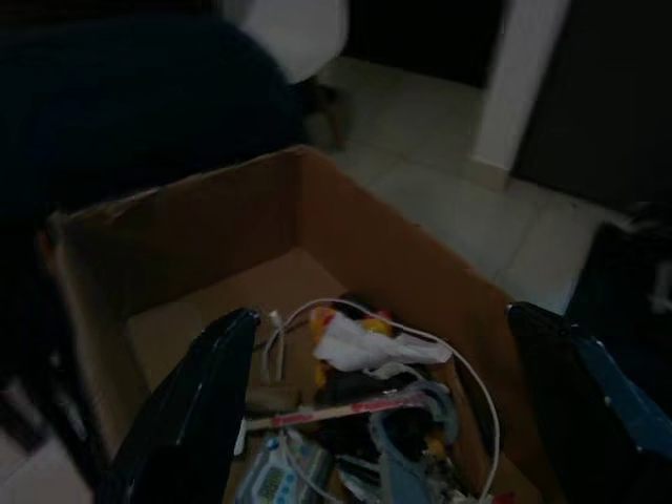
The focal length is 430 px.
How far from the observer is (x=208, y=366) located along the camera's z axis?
0.08 meters

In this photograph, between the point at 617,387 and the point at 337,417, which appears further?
the point at 337,417

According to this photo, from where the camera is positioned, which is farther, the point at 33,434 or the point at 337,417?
the point at 33,434

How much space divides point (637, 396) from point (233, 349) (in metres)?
0.07

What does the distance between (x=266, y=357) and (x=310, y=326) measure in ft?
0.23

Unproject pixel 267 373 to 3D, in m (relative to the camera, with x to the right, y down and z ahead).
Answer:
(-0.080, 0.137, 0.491)

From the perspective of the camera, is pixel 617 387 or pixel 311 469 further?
pixel 311 469

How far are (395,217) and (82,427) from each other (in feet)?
1.35

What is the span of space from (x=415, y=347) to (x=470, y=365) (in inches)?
2.30

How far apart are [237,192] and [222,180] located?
0.093ft

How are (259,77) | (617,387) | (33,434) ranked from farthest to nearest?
(33,434) > (259,77) > (617,387)

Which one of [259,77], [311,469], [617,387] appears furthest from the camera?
[259,77]

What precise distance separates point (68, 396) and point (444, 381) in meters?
0.41

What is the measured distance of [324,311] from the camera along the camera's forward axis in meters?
0.52

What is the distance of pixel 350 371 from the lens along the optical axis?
44.0 centimetres

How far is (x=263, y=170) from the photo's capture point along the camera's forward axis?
55.0 cm

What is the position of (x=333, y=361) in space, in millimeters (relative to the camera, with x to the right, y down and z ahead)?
(-4, 113, 447)

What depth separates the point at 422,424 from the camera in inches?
15.68

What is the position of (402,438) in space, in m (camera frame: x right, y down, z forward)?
(0.059, 0.167, 0.384)

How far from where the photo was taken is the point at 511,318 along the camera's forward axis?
0.350 ft

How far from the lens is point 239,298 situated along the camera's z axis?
1.899ft

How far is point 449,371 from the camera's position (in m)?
0.43

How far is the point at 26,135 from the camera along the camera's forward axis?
0.42m
